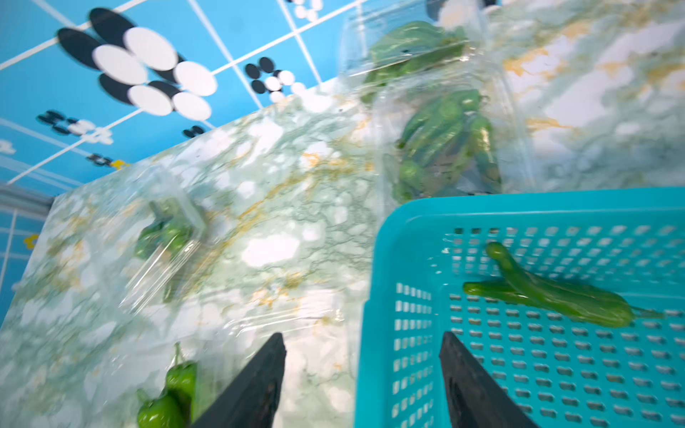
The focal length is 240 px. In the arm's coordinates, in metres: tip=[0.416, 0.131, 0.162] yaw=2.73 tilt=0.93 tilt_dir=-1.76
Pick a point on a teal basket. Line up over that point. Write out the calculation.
Teal basket: at (583, 375)
Spot straight below the gripper: (379, 341)
Error right in the image ≈ 0.132 m
Error up in the image ≈ -0.023 m
Image right, in the arm's axes = (cos(yaw), sin(yaw)) = (cos(2.73), sin(2.73)) = (-0.916, 0.400)
Image up, in the arm's axes = (-sin(yaw), cos(yaw)) = (-0.400, -0.916)
Move = error right * image right + error up * image up = 0.132 * (-0.916, 0.400) + (-0.023) * (-0.400, -0.916) = (-0.112, 0.074) m
Goal = tip + move = (0.416, 0.131) + (-0.112, 0.074) = (0.304, 0.205) m
Length of the move = sqrt((-0.112)^2 + 0.074^2) = 0.134 m
Lined up before the move (within 0.02 m)? 0.134 >= 0.02, so no
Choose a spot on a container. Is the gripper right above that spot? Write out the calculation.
Container: at (148, 228)
Spot straight below the gripper: (379, 341)
Error right in the image ≈ -0.300 m
Error up in the image ≈ 0.111 m
Image right, in the arm's axes = (cos(yaw), sin(yaw)) = (cos(2.73), sin(2.73)) = (-0.916, 0.400)
Image up, in the arm's axes = (-sin(yaw), cos(yaw)) = (-0.400, -0.916)
Move = error right * image right + error up * image up = -0.300 * (-0.916, 0.400) + 0.111 * (-0.400, -0.916) = (0.230, -0.222) m
Goal = tip + move = (0.416, 0.131) + (0.230, -0.222) = (0.646, -0.091) m
Length of the move = sqrt(0.230^2 + (-0.222)^2) = 0.320 m
Lined up (within 0.02 m)? 0.320 >= 0.02, so no
